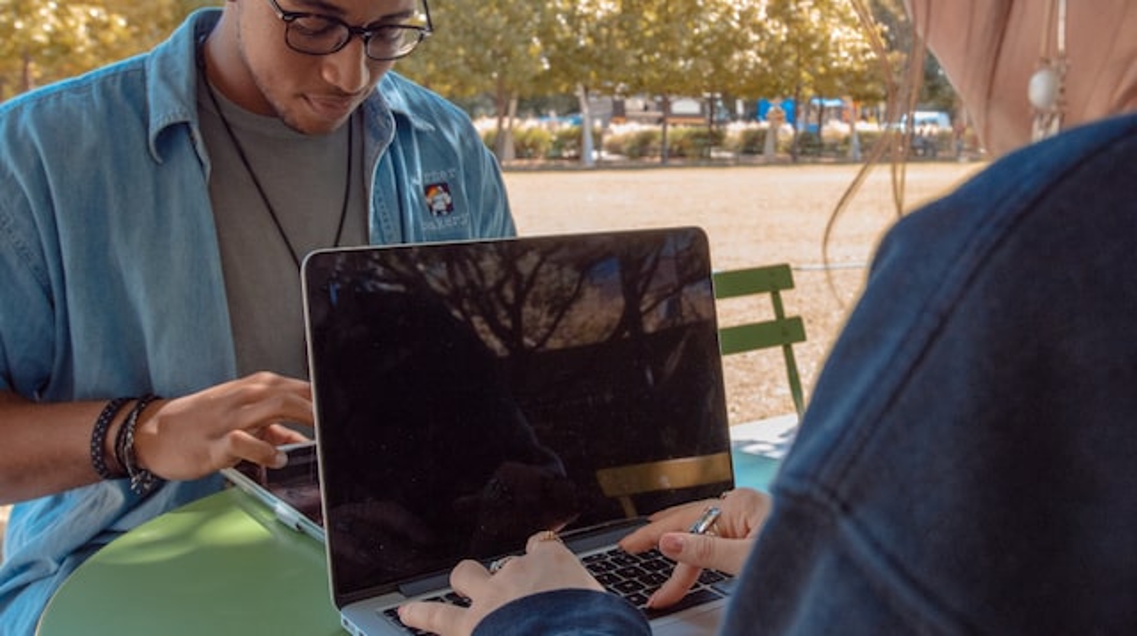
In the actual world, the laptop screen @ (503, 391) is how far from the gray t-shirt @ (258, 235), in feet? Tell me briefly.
Estimated: 1.6 feet.

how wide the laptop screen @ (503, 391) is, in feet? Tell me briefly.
Approximately 1.0 feet.

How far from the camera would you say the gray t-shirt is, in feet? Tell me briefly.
About 5.4 feet.

